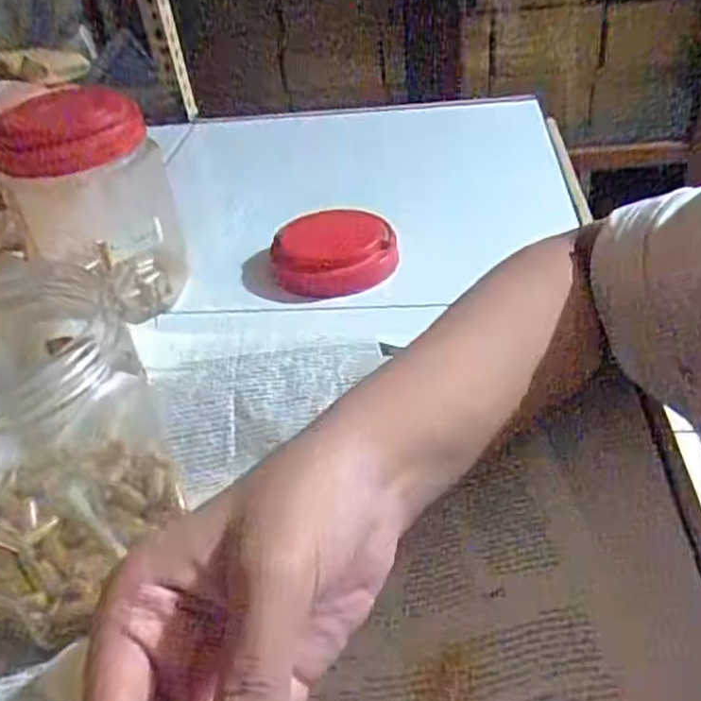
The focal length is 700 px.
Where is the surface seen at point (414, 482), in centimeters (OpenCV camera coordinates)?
(2.2, 4.6, 24.6)

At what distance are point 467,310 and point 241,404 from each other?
135 mm

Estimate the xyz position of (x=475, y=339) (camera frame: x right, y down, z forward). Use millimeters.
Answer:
(61, -5, 343)

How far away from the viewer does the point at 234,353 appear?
1.385 ft

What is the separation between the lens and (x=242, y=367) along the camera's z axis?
0.411m

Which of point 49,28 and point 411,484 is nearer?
point 411,484

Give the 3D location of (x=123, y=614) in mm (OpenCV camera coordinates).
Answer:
(-60, 69, 184)

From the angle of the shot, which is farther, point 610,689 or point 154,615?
point 610,689

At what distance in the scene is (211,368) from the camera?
41.3cm

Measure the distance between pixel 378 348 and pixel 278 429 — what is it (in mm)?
85

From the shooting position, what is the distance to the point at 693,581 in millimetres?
295

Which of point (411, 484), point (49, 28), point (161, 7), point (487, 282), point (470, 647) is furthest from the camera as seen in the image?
point (49, 28)

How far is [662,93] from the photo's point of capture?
0.491 m

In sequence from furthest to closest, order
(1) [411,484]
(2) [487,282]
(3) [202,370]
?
1. (3) [202,370]
2. (2) [487,282]
3. (1) [411,484]

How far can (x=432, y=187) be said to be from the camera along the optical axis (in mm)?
1115

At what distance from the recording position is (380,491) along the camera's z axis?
228 mm

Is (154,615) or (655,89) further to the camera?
(655,89)

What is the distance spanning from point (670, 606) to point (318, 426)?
161mm

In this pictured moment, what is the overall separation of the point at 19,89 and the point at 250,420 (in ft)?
1.203

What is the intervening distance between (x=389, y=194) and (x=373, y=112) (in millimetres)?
252

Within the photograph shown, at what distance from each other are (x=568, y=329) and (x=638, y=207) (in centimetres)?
7.2

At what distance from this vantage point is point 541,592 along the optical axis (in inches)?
11.19

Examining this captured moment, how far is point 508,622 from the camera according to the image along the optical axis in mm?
279
